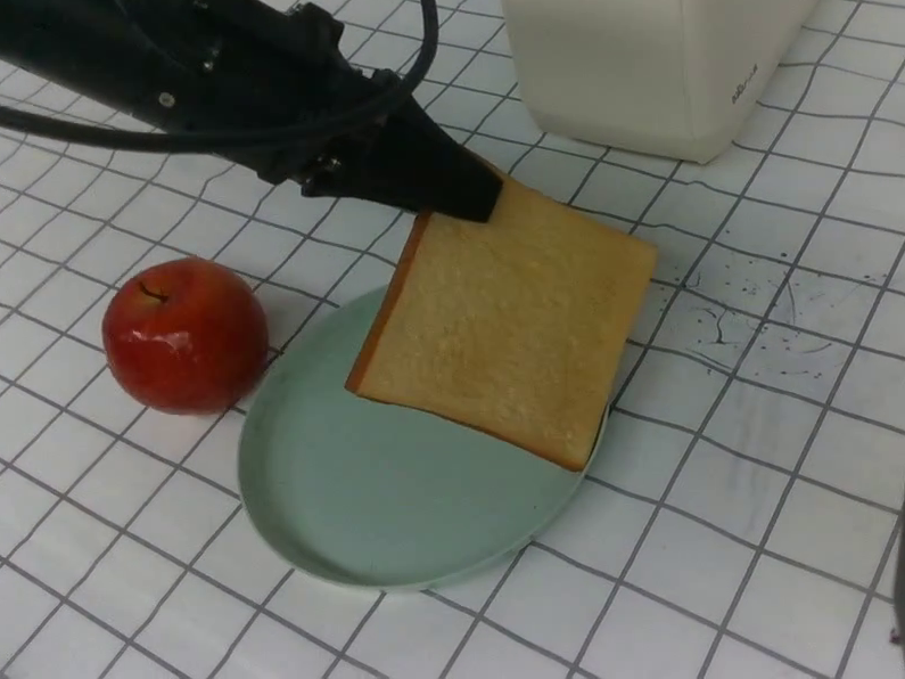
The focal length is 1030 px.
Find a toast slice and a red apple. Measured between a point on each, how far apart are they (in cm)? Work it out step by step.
Toast slice: at (515, 293), depth ≈ 46.1 cm
Red apple: at (186, 333), depth ≈ 51.7 cm
Difference across the image ≈ 16.8 cm
Depth difference = 51.7 − 46.1 = 5.6 cm
Total distance = √(difference across the image² + depth difference²) = √(16.8² + 5.6²) = 17.7 cm
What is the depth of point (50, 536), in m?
0.526
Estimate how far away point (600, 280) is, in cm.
47.8
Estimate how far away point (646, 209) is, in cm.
60.1
